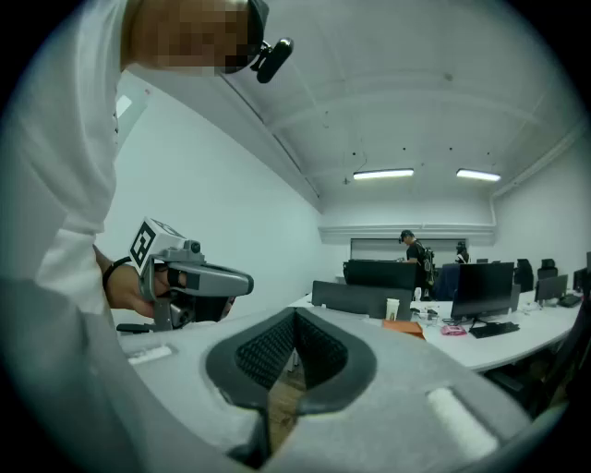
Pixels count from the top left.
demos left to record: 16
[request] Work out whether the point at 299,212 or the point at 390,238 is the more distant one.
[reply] That's the point at 390,238.
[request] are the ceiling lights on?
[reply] yes, the lights on the ceiling are lit.
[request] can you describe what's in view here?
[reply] this is a fisheye view of a white-walled office with long white desks, computer monitors and black chairs. a person in a white top is close by on the left, holding a gripper device with a black-and-white marker cube on it. in the back, someone in dark clothes and a cap is standing near the desks.
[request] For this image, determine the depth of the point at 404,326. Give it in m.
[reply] The camera is 0.67m from the point at 404,326.
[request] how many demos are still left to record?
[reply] there are 16 demos left to record.
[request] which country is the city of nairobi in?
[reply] nairobi is in kenya.
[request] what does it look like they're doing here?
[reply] it looks like someone is using hand-held grippers to record a manipulation demo, though the exact task isn't clear.
